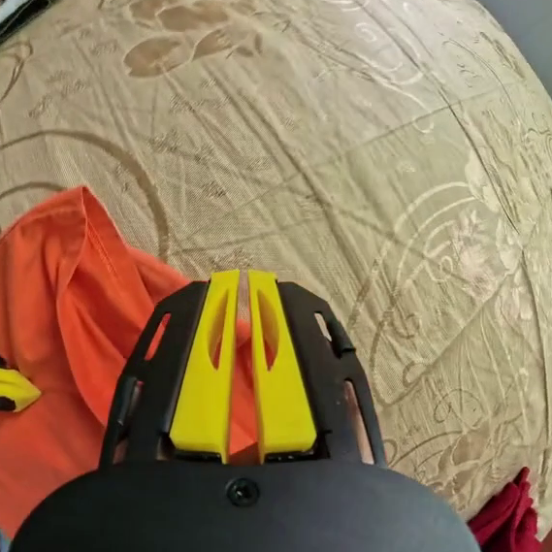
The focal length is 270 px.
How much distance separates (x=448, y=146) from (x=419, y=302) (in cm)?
25.5

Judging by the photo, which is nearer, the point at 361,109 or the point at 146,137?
the point at 146,137

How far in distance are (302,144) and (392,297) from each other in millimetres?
207

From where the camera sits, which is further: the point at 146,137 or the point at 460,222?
the point at 460,222

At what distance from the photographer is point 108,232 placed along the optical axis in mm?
225

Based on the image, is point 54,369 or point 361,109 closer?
point 54,369

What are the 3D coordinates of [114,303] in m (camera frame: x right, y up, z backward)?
(-0.149, -0.024, -0.221)

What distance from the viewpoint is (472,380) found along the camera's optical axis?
34.8 cm

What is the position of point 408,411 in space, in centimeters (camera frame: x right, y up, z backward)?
(18.3, -17.9, -31.3)

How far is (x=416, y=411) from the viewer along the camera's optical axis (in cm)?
31.7

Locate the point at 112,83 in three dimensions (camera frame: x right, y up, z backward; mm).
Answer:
(-191, 236, -239)

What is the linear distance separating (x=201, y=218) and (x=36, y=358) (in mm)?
232

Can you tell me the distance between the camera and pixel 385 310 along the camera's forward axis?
30.7cm

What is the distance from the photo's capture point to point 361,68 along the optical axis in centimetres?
32.1

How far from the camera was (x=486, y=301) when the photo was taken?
1.180 feet

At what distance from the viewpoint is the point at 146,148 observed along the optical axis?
24.8cm

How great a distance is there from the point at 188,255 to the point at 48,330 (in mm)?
169

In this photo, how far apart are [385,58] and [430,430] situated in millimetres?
571

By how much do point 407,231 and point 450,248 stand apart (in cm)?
8.4

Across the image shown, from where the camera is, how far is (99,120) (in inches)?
9.28

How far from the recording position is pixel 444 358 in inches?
13.00
